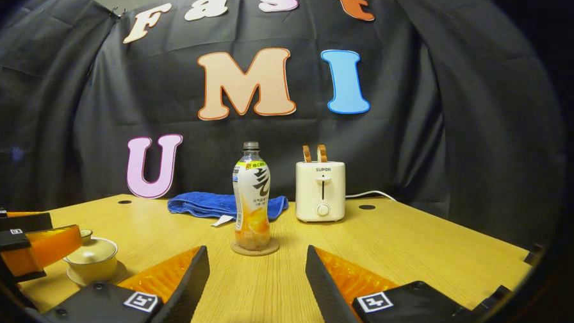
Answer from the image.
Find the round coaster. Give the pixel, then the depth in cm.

(255, 248), 35.4 centimeters

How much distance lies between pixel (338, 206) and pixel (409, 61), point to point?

~75.4 centimeters

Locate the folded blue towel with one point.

(209, 204)

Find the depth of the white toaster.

~49.7 centimeters

